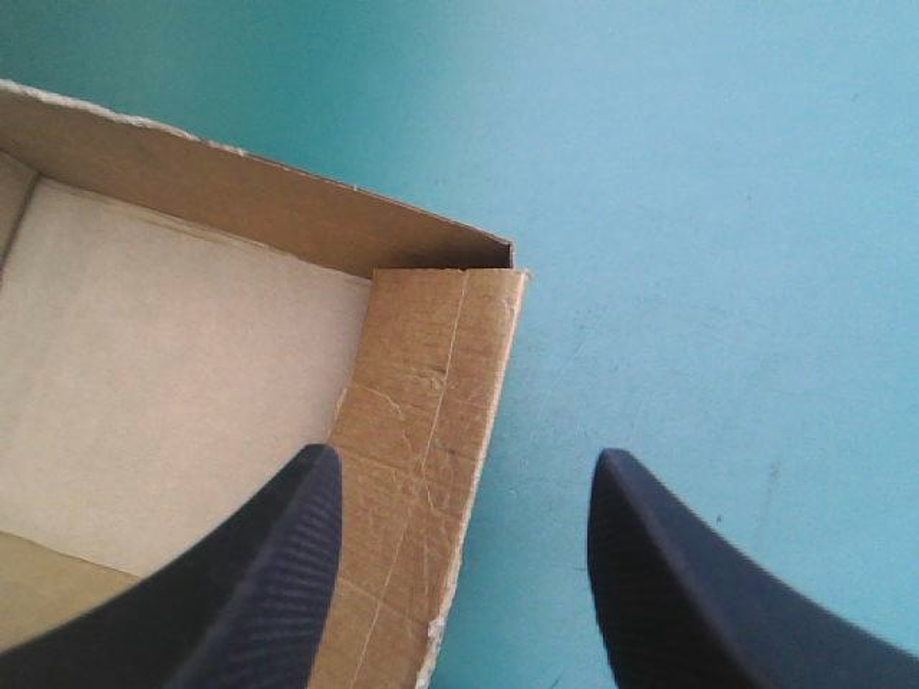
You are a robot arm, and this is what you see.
Question: By how much, and which way, is the box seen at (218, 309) off to the side of the gripper? [inches] Answer in a sentence.
Answer: Measured sideways from the fingers, the position of the box is 4.9 inches to the left.

Question: Along the approach axis only, how far from the fingertips to the box? [inches] Answer in a sentence.
Answer: The axial distance from the jaws to the box is 9.3 inches.

